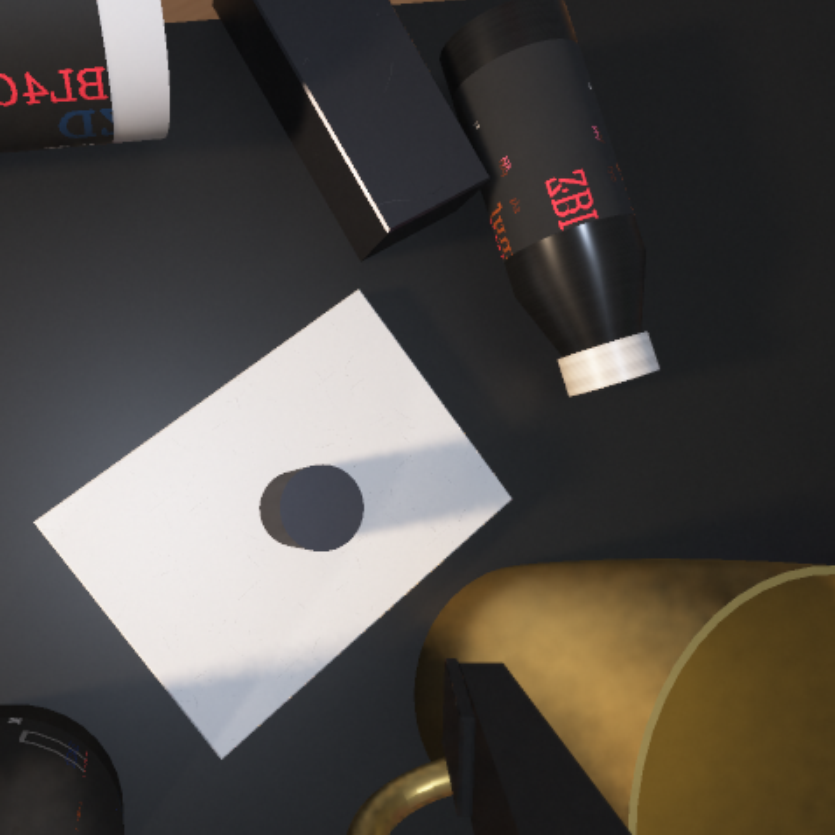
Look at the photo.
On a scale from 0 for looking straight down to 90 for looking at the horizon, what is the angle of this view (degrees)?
23°.
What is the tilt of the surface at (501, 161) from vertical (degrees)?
21°.
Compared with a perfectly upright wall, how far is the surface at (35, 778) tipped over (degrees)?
0°.
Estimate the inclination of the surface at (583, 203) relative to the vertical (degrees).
74°.
